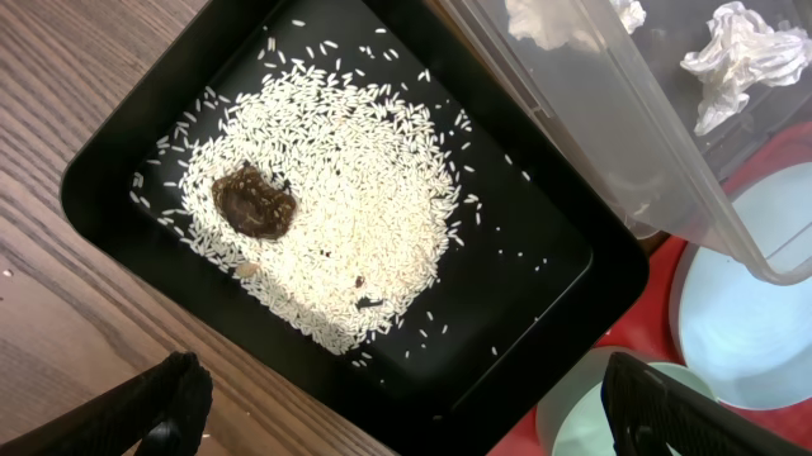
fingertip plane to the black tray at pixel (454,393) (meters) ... 0.135
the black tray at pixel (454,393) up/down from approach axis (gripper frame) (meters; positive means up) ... -0.155
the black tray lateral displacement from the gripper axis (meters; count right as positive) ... +0.033
